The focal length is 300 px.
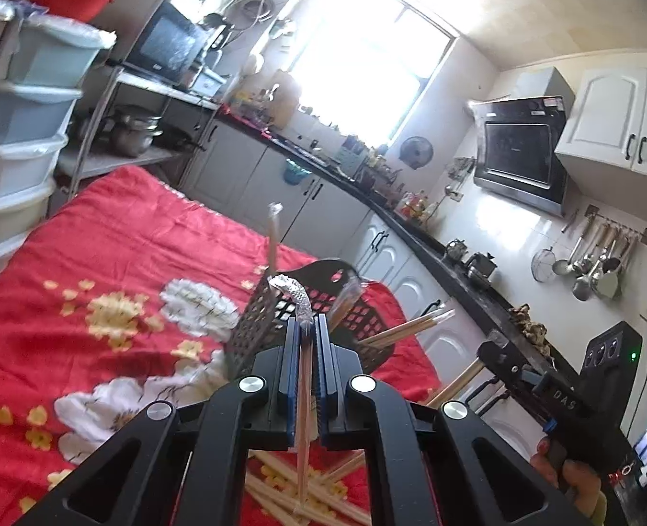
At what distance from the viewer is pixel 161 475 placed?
4.6 centimetres

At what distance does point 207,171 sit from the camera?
1.833 meters

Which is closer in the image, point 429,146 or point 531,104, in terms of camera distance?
point 531,104

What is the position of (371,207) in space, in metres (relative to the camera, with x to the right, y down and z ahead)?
(0.332, -0.377, 1.998)

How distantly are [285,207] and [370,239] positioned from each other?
627 mm

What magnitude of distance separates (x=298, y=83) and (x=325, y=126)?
1.453 feet

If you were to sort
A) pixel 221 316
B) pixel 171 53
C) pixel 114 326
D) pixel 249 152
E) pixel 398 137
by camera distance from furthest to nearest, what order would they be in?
pixel 398 137 > pixel 249 152 > pixel 171 53 > pixel 221 316 > pixel 114 326

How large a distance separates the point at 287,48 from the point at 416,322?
2.491m

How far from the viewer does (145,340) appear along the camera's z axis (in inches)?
10.43

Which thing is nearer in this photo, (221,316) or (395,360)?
(221,316)

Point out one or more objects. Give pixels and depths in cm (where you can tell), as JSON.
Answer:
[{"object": "red cloth", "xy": [62, 336], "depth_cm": 19.0}, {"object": "black mesh utensil holder", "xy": [282, 317]}]

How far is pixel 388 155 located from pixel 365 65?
0.862 m

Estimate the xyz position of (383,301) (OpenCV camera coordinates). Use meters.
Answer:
(0.165, 0.104, 0.791)

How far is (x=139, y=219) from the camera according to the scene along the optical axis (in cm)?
43.3

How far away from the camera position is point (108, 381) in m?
0.198

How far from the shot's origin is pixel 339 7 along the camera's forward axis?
1.952 metres

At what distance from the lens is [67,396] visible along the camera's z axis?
151 mm

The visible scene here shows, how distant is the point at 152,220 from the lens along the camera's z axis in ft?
1.513
